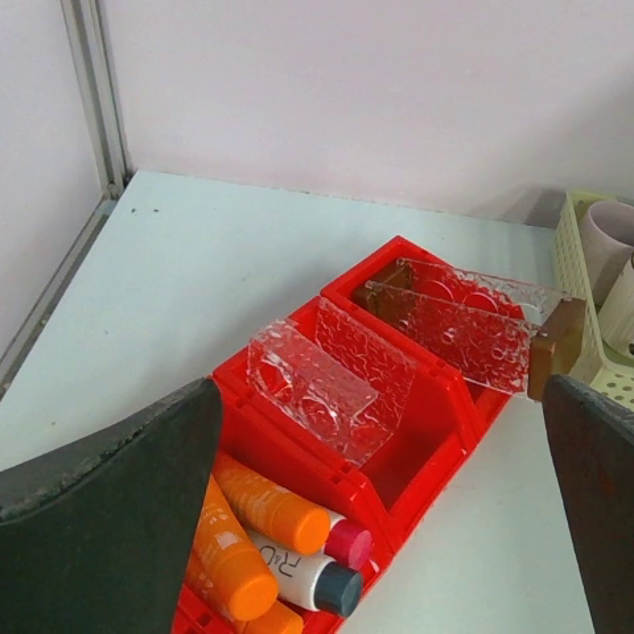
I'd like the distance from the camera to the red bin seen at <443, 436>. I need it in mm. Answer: I'd estimate 469 mm.
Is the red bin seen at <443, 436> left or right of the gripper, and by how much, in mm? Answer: My estimate is 49 mm right.
